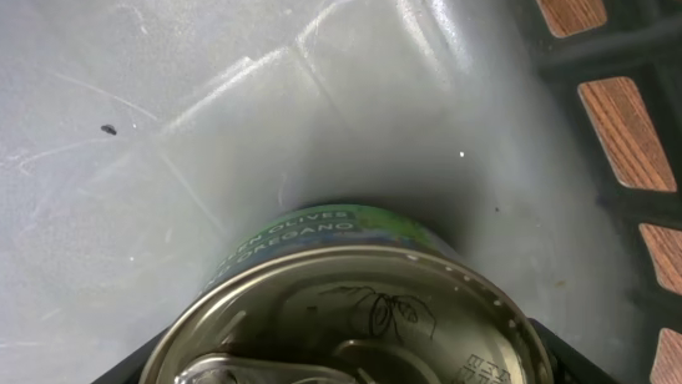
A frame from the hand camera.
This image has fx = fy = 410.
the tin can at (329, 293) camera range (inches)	2.7
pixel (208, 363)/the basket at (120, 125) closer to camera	pixel (208, 363)
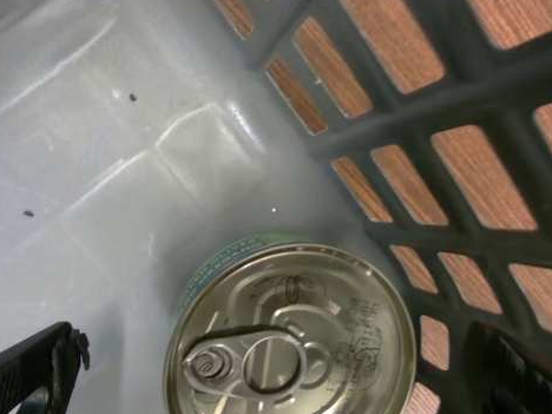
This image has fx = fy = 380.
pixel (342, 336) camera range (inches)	4.7
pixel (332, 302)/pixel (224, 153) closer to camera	pixel (332, 302)
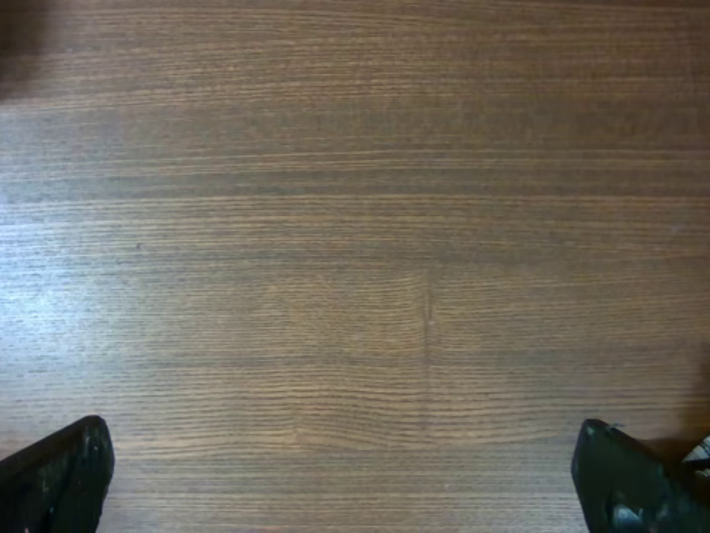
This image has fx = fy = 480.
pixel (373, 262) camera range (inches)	11.1
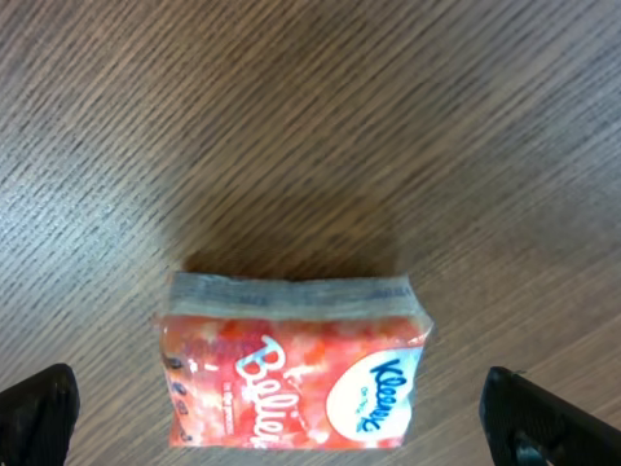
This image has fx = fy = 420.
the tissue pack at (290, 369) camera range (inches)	4.1
